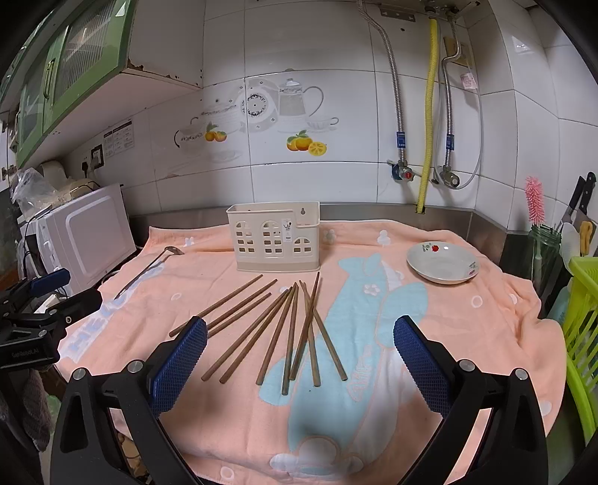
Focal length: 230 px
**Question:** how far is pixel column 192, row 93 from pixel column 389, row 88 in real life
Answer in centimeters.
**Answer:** 52.8 cm

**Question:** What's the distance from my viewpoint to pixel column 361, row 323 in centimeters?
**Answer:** 35.5 cm

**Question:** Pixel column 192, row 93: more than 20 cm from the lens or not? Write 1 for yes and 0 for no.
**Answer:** 1

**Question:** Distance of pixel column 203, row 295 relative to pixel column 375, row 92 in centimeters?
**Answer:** 62.1 cm

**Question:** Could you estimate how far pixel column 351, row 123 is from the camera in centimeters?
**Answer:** 49.4 cm

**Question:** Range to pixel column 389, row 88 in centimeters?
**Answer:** 43.5 cm

